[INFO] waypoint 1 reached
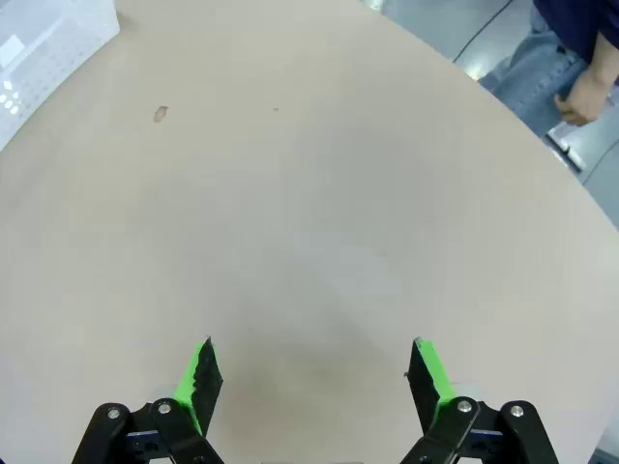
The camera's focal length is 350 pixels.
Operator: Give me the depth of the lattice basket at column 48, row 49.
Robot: About 20.3 centimetres
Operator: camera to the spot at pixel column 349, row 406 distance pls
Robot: About 24.1 centimetres
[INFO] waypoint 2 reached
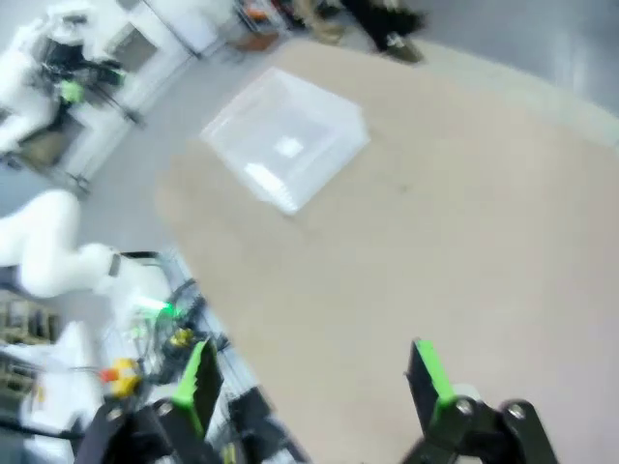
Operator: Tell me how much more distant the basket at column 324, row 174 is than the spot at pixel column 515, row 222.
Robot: About 16.1 centimetres
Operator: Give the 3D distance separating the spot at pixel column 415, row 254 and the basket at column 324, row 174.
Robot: About 20.5 centimetres
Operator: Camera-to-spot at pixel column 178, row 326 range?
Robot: About 77.1 centimetres
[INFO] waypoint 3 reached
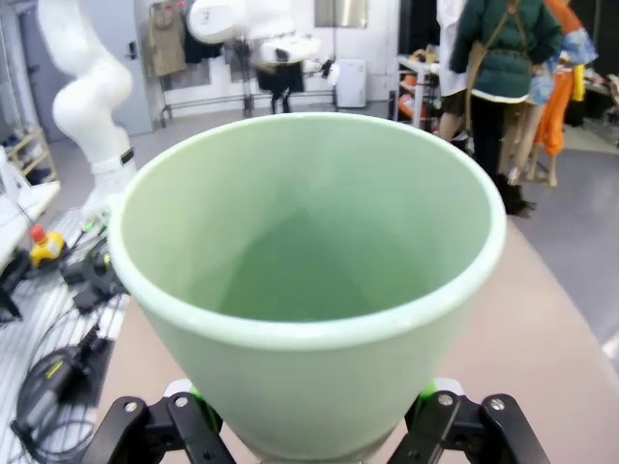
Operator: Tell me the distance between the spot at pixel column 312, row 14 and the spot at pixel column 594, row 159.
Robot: About 343.9 centimetres
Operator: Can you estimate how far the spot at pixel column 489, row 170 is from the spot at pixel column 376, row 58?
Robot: About 252.7 centimetres
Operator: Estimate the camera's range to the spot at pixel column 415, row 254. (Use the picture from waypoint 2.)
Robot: About 45.3 centimetres
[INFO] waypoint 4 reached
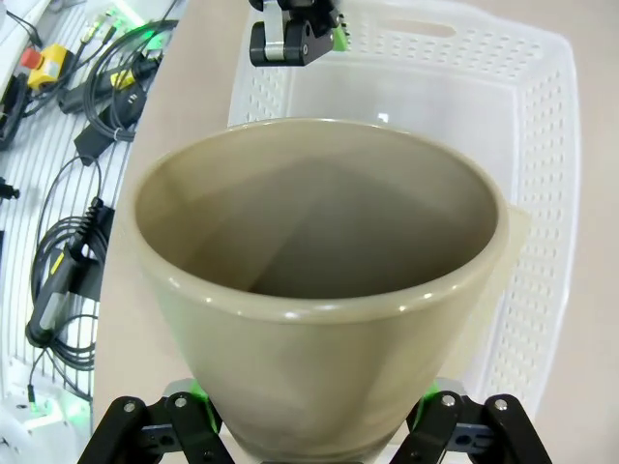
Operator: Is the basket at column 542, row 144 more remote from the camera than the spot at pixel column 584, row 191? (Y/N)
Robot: N
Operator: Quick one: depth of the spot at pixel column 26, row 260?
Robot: About 48.4 centimetres
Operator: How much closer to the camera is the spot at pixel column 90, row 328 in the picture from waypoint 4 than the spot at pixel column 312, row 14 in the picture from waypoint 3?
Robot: 278.5 centimetres
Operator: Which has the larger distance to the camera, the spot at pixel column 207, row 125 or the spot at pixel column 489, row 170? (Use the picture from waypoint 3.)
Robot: The spot at pixel column 207, row 125
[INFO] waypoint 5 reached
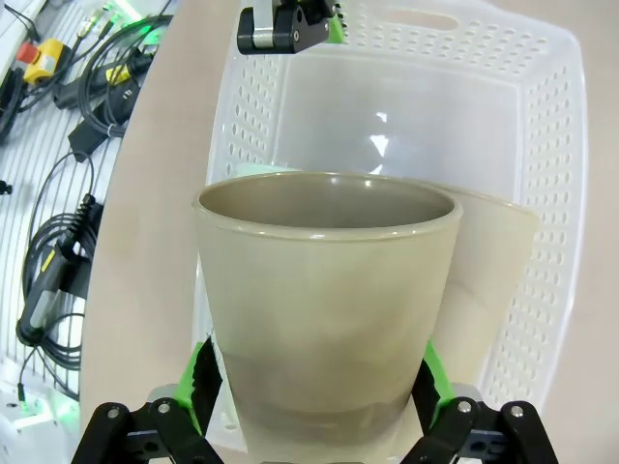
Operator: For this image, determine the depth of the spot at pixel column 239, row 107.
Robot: About 19.4 centimetres
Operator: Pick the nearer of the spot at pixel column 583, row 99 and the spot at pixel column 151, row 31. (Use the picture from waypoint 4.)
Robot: The spot at pixel column 583, row 99
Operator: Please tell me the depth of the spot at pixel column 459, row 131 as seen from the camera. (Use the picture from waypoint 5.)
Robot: About 25.9 centimetres
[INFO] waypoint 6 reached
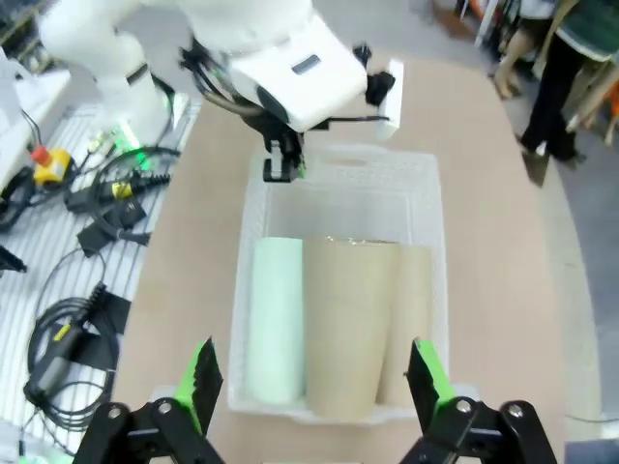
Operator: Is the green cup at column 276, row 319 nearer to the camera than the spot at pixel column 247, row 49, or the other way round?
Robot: The spot at pixel column 247, row 49
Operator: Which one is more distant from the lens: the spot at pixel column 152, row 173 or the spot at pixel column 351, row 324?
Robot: The spot at pixel column 152, row 173
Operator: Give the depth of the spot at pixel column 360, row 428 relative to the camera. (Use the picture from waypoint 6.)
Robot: About 35.3 centimetres
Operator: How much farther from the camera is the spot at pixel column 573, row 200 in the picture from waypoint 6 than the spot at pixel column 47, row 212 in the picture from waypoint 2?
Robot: 102.5 centimetres
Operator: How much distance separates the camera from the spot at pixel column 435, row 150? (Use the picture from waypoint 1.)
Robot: About 29.0 centimetres
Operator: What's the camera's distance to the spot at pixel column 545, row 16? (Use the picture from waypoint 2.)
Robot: About 154.5 centimetres
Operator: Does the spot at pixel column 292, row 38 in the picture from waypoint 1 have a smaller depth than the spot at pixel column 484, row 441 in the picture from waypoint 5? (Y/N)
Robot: N
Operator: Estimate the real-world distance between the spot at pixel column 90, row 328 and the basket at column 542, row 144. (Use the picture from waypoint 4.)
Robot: About 59.3 centimetres
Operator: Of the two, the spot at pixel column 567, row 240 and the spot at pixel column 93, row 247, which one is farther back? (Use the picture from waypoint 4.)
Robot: The spot at pixel column 93, row 247
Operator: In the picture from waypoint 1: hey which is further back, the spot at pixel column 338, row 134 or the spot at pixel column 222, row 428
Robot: The spot at pixel column 338, row 134
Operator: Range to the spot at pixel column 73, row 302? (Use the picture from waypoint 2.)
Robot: About 262.2 centimetres
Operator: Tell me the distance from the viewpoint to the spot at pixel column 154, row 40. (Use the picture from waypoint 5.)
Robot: About 45.5 centimetres
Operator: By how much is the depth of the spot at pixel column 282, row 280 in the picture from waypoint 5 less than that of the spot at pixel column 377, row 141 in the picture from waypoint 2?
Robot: 48.9 centimetres
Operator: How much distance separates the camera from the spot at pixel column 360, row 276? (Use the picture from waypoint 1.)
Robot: About 26.0 centimetres
